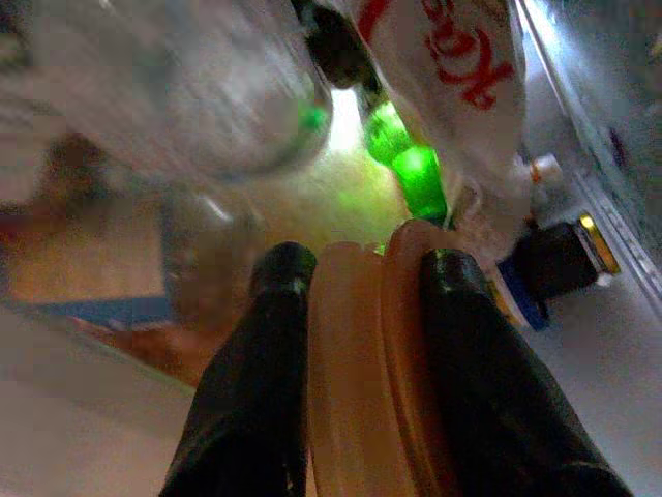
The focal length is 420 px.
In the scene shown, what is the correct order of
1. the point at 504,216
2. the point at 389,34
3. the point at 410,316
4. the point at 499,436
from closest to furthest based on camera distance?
1. the point at 499,436
2. the point at 410,316
3. the point at 389,34
4. the point at 504,216

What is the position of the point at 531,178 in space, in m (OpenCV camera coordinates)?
(0.188, -0.066, 0.401)

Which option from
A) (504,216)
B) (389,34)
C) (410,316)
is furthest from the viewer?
(504,216)

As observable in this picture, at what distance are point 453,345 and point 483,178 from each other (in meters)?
0.241

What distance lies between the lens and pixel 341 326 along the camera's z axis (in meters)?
0.076

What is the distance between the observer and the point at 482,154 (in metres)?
0.280

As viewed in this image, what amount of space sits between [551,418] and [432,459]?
1.8 centimetres

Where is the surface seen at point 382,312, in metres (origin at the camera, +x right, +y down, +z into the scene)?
(0.009, 0.012, 0.077)

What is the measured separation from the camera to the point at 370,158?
42.4 centimetres

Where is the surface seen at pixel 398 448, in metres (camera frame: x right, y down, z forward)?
(0.010, 0.031, 0.065)

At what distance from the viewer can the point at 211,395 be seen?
0.199ft

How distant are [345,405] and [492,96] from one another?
0.861 ft

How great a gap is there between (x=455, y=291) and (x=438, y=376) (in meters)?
0.015

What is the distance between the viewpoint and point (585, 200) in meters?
0.519

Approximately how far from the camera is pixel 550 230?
0.440m

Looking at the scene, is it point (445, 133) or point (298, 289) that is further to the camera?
point (445, 133)

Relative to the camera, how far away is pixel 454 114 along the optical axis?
10.57 inches

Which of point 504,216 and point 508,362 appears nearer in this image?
point 508,362

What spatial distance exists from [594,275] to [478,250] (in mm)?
159

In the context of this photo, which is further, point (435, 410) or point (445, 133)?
point (445, 133)

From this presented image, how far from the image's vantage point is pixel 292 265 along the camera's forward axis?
8.5 cm

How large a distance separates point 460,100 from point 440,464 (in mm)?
251

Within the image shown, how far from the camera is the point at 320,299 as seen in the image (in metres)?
0.081
